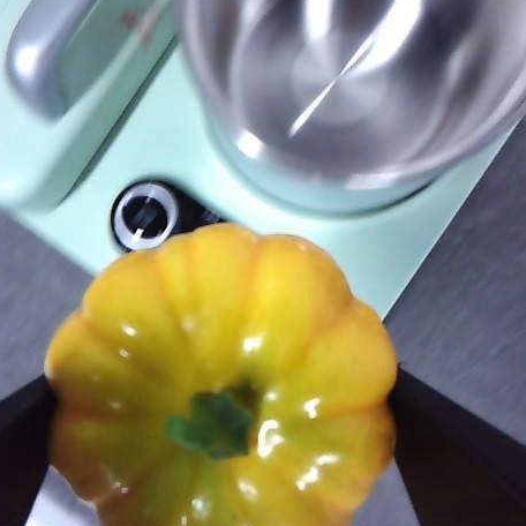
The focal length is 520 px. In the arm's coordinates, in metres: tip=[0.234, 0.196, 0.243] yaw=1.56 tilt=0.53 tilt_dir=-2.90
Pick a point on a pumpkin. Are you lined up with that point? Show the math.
Pumpkin: pixel (223, 384)
Where the gripper would land: (224, 386)
Gap right in the image ~ 0.003 m
Gap up in the image ~ 0.003 m
Image right, in the arm's axes = (cos(yaw), sin(yaw)) = (cos(1.56), sin(1.56)) = (0.011, 1.000)
Image up, in the arm's axes = (-sin(yaw), cos(yaw)) = (-1.000, 0.011)
Move = gap right * image right + gap up * image up = 0.003 * (0.011, 1.000) + 0.003 * (-1.000, 0.011) = (-0.003, 0.003) m
Target = tip + move = (0.234, 0.196) + (-0.003, 0.003) = (0.231, 0.199) m
Distance to move = sqrt((-0.003)**2 + 0.003**2) = 0.004 m
Lined up (within 0.02 m)? 0.004 < 0.02, so yes
